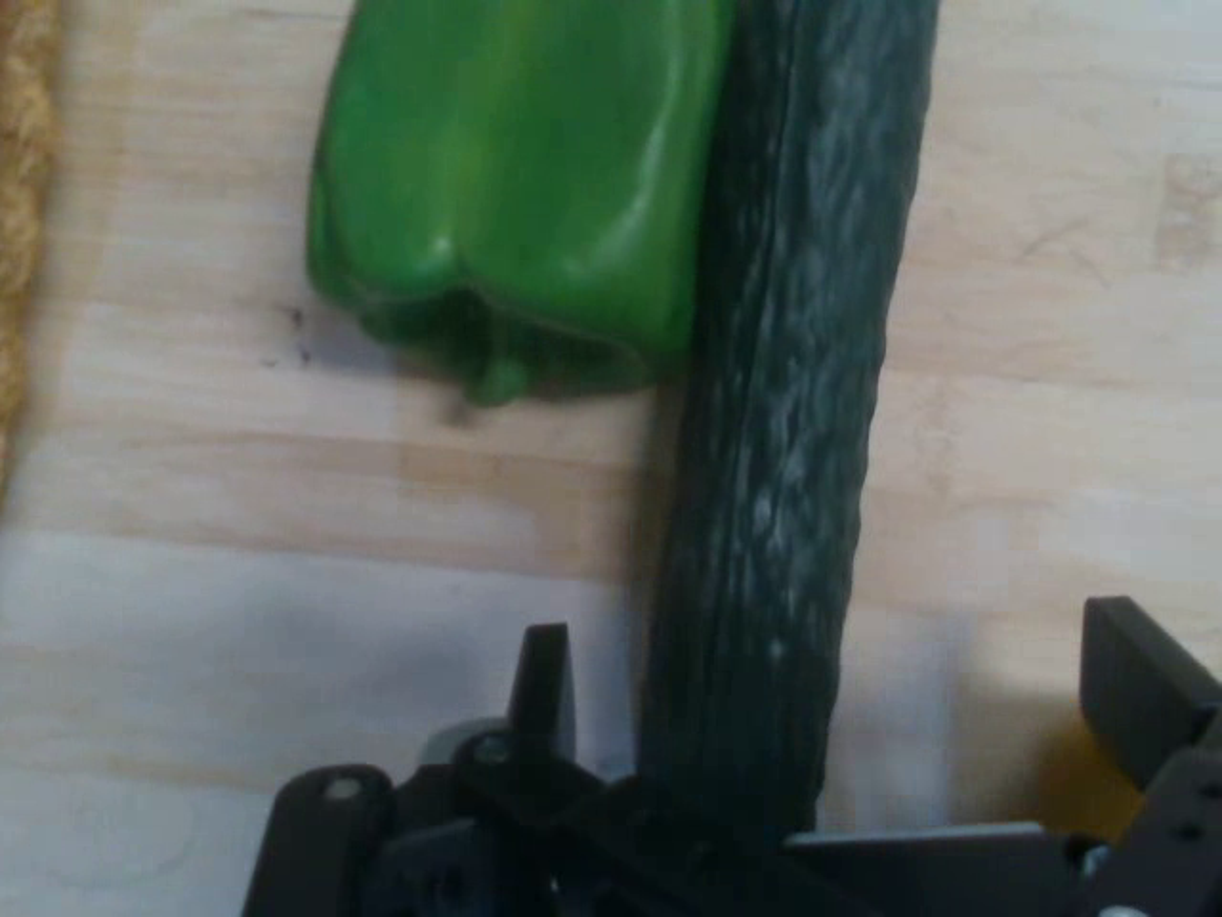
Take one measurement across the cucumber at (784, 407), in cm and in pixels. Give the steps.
True size ≈ 3.2 cm
Edge pixels: (686, 392), (871, 421)
Size in pixels = √((871 − 686)² + (421 − 392)²) = 187 px
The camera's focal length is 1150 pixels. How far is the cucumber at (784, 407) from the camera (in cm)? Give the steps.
Distance = focal length × true size / size in pixels = 1150 × 3.2 / 187 = 19.7 cm
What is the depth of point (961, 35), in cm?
23.1
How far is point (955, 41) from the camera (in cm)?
23.1
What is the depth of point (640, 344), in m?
0.20
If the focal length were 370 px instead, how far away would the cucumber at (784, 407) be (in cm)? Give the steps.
Distance = focal length × true size / size in pixels = 370 × 3.2 / 187 = 6.3 cm
